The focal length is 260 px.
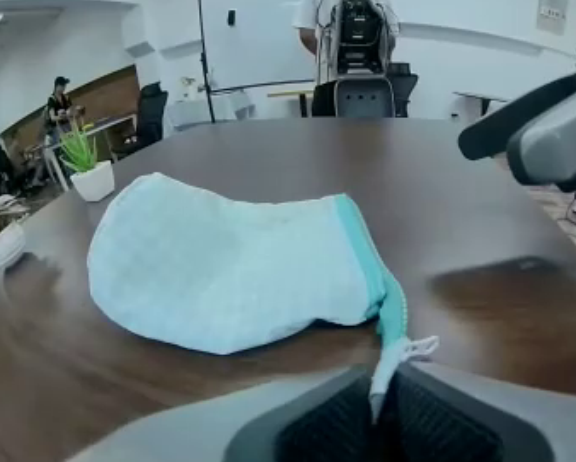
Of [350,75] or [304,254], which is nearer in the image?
[304,254]

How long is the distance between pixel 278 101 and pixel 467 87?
2246mm

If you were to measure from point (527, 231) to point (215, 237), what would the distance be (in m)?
0.259

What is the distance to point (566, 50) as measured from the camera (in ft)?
4.666

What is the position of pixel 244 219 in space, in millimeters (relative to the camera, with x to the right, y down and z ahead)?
(-35, -10, 217)

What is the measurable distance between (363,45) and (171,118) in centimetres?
257.2

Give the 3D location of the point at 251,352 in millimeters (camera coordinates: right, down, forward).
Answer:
(-22, 63, 134)

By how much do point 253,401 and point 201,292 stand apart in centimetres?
8.6

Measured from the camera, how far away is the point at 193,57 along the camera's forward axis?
2862mm

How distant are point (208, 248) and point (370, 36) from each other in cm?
129.8

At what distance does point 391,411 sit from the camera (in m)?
0.092

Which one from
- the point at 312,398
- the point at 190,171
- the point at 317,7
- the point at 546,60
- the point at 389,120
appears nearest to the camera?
the point at 312,398

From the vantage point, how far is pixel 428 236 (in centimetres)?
18.6

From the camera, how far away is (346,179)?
0.303 m

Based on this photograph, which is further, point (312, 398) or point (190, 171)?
point (190, 171)

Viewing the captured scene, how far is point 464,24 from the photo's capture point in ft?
6.158

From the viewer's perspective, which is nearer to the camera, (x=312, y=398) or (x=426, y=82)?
(x=312, y=398)

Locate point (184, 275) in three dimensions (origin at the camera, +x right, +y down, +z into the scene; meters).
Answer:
(-0.061, 0.025, 0.155)

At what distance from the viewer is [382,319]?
4.86 inches

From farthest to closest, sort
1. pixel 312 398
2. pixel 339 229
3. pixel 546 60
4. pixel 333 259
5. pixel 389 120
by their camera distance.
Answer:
pixel 546 60 > pixel 389 120 > pixel 339 229 > pixel 333 259 > pixel 312 398

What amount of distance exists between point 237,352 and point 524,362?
15.1cm

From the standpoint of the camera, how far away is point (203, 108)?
2754 mm

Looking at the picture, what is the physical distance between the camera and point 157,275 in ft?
0.486
